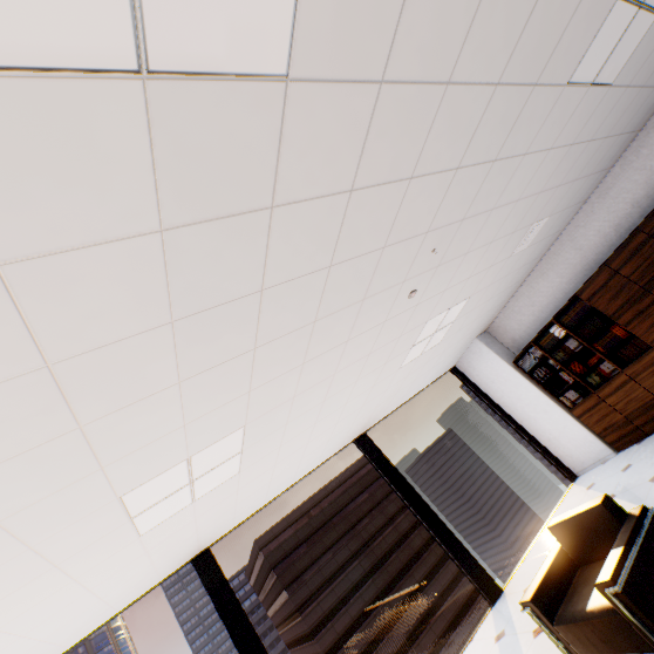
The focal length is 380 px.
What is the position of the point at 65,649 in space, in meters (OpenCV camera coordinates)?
(-2.82, 3.48, 4.01)

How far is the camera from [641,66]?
136 inches

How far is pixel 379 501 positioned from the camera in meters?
62.7

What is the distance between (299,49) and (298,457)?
14.8 ft

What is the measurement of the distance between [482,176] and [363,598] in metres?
64.0

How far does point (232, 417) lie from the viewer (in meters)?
2.86

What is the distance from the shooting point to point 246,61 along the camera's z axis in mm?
1207

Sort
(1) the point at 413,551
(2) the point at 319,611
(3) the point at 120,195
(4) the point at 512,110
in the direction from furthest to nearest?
1. (1) the point at 413,551
2. (2) the point at 319,611
3. (4) the point at 512,110
4. (3) the point at 120,195

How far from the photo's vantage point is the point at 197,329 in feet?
6.30

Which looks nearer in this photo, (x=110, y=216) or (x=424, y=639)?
(x=110, y=216)

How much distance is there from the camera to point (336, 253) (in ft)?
7.49

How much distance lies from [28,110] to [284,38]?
0.78 metres

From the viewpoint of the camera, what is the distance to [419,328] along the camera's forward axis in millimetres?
4516

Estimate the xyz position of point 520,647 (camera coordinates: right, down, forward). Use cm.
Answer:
(201, 333, 386)

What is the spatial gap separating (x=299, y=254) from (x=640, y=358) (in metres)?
6.02

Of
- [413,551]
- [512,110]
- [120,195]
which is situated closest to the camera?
[120,195]

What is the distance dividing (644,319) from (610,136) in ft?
8.77

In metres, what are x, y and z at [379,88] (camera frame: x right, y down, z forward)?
(0.23, -1.03, 1.63)

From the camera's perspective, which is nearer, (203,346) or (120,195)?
(120,195)

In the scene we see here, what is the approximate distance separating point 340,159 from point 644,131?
218 inches

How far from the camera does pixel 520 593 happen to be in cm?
487

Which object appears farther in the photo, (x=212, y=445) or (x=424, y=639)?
(x=424, y=639)

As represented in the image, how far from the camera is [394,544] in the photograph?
58571 millimetres
